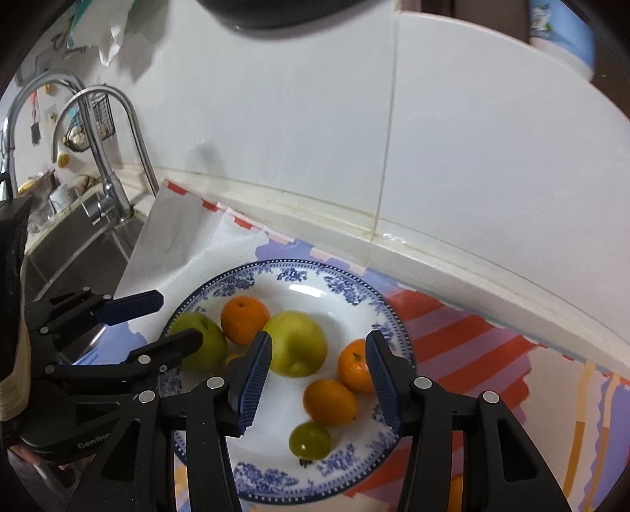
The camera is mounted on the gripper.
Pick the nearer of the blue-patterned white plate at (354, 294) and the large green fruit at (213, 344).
The large green fruit, by the look of it.
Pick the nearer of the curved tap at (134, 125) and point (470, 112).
Point (470, 112), by the look of it.
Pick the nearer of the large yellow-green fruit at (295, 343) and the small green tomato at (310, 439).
The small green tomato, by the look of it.
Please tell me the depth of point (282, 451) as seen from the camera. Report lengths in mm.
I'd say 134 millimetres.
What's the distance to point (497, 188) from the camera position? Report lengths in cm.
The depth is 13.7 centimetres.
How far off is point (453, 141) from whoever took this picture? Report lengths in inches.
Approximately 5.4 inches.
